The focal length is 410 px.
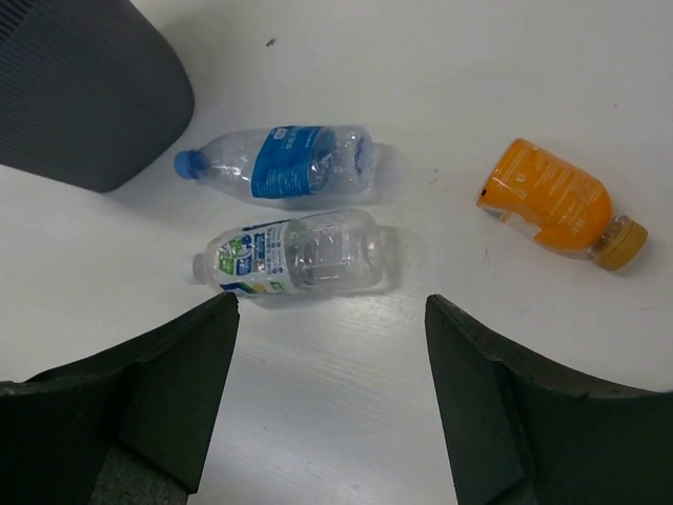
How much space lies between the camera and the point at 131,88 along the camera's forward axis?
42.6 centimetres

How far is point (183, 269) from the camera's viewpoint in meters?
0.406

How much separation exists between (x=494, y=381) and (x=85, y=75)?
0.451 meters

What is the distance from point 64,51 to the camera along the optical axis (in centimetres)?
35.9

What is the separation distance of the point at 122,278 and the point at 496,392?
1.663 feet

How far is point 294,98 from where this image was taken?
46.2cm

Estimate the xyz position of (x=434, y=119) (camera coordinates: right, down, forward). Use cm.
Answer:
(8.6, -12.6, 40.0)

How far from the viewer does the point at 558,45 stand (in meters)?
0.375

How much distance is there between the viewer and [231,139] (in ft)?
1.390

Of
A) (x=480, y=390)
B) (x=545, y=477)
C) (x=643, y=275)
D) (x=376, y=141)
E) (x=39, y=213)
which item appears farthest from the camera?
(x=39, y=213)

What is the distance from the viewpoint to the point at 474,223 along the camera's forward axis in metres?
0.366

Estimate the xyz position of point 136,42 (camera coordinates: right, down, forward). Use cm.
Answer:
(-21.6, -21.3, 42.1)

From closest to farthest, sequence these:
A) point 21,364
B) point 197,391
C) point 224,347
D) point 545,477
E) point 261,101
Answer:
point 545,477 → point 197,391 → point 224,347 → point 261,101 → point 21,364

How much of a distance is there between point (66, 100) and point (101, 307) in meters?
0.236

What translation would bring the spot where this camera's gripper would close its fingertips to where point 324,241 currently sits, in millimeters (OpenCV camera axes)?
(-12, -26, 202)

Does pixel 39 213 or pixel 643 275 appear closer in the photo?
pixel 643 275

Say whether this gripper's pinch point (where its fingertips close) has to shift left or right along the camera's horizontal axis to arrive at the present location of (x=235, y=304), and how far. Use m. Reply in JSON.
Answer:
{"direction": "left", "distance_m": 0.034}

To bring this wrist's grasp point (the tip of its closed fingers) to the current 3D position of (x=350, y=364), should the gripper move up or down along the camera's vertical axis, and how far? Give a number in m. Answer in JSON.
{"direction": "down", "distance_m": 0.085}

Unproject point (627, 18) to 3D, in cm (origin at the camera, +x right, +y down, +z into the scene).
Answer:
(24.8, -20.4, 36.0)

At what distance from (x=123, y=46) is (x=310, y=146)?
0.216 m

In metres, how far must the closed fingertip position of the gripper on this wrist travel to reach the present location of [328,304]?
0.249

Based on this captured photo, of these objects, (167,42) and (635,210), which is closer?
(635,210)

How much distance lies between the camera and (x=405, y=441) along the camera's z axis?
34.6 cm

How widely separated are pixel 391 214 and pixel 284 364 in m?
0.177

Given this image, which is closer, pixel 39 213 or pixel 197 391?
pixel 197 391

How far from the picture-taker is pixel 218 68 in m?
0.512

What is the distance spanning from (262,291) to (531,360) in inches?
11.97
